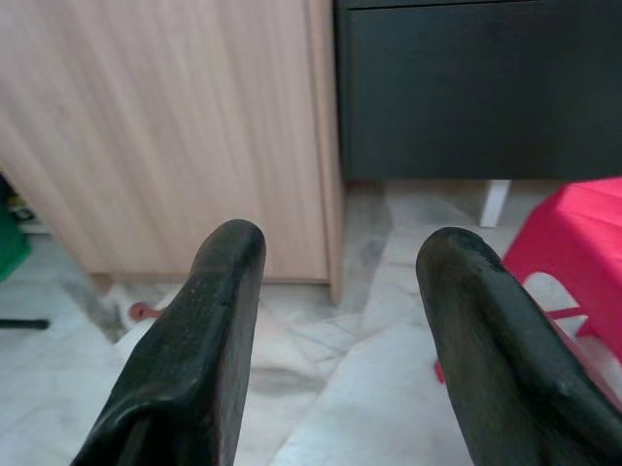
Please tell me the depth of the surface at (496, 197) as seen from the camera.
roughly 96.9 centimetres
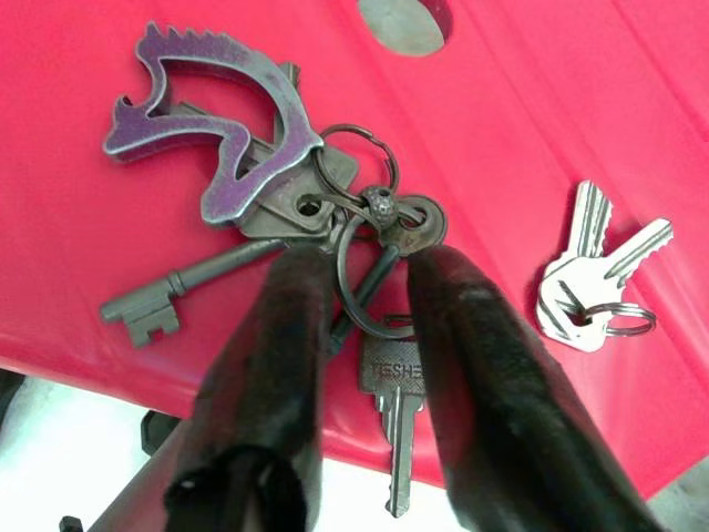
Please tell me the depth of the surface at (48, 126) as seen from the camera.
roughly 11.2 centimetres
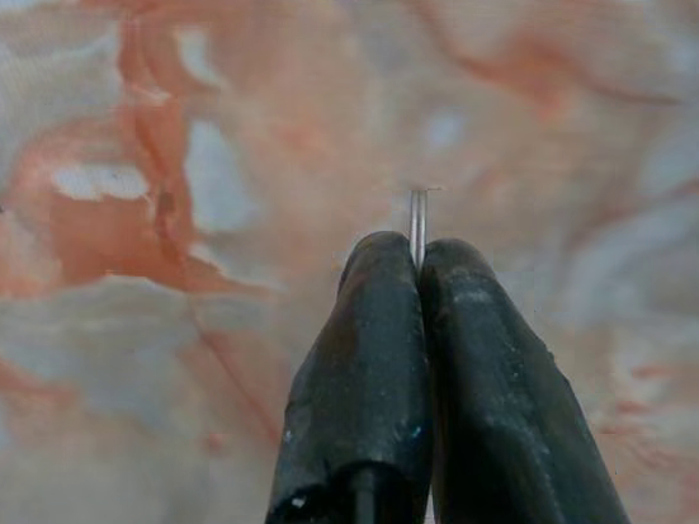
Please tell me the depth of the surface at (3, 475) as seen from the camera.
roughly 23.2 centimetres
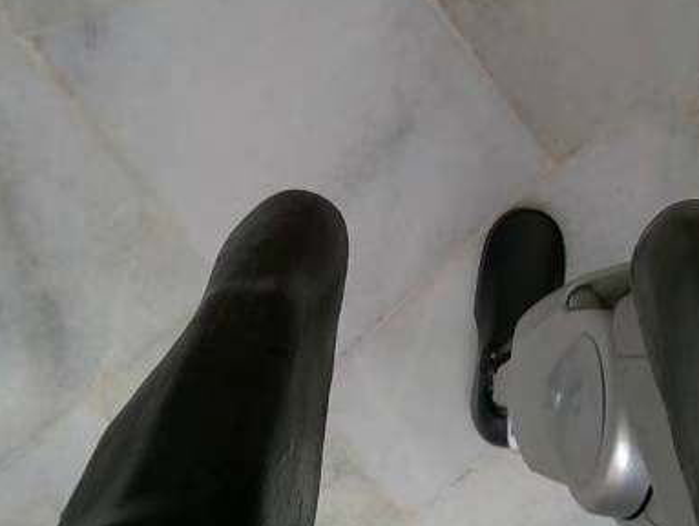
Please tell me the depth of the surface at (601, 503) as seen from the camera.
roughly 26.7 centimetres
